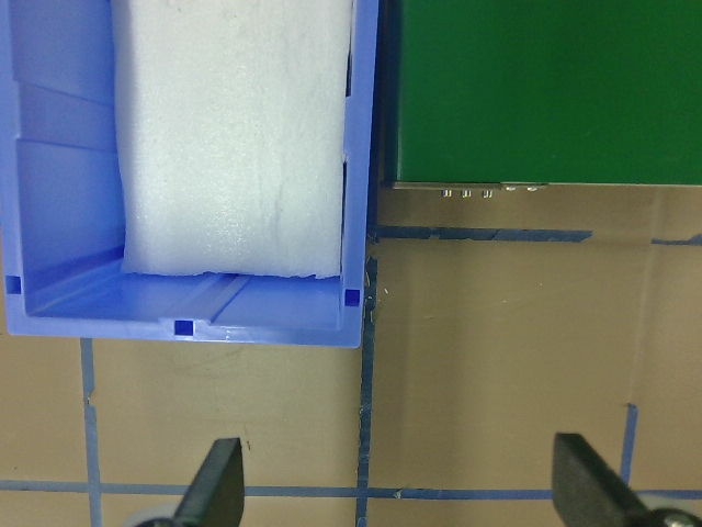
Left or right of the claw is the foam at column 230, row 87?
left
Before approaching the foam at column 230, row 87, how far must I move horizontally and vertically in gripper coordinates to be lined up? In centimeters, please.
left: 10.4cm / up: 16.2cm
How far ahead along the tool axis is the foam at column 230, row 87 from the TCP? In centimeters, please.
23.0cm
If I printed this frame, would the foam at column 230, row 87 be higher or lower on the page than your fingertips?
higher
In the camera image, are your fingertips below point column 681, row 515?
no
